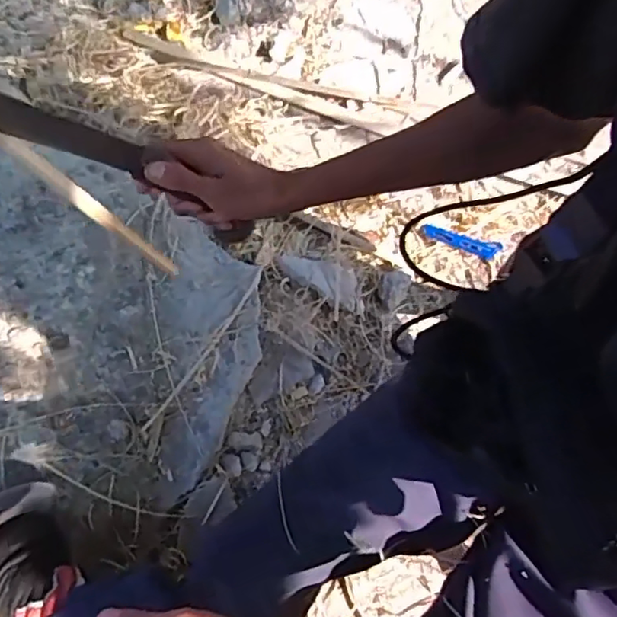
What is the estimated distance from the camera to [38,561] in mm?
781

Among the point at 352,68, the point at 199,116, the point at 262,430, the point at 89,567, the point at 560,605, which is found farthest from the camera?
the point at 352,68

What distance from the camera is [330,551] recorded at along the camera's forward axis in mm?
590

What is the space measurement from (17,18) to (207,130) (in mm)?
511

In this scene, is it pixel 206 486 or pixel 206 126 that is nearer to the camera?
pixel 206 486

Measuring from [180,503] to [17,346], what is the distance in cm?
34.5

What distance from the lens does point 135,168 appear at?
20.90 inches

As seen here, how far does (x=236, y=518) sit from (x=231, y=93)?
2.953 feet

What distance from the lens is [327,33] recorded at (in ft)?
4.301

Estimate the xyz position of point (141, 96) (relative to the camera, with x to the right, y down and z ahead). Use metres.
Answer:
(-0.327, -0.415, 1.137)

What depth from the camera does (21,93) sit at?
1.144 meters

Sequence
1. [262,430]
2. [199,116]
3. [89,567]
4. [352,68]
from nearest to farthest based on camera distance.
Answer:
1. [89,567]
2. [262,430]
3. [199,116]
4. [352,68]

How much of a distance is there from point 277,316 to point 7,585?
51.0cm

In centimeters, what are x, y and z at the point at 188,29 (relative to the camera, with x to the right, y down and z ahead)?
(-27.0, -62.8, 130.7)

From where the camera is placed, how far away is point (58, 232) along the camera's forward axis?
0.964 meters

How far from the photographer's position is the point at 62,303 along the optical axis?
3.011 ft

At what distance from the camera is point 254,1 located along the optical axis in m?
1.364

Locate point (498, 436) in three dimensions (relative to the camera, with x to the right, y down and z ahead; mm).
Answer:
(147, 99, 450)

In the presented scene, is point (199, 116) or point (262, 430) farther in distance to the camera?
point (199, 116)

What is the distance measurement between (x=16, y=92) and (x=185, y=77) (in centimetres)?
33.4

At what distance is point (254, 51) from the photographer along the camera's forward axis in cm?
128.0

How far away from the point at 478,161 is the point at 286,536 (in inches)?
16.42
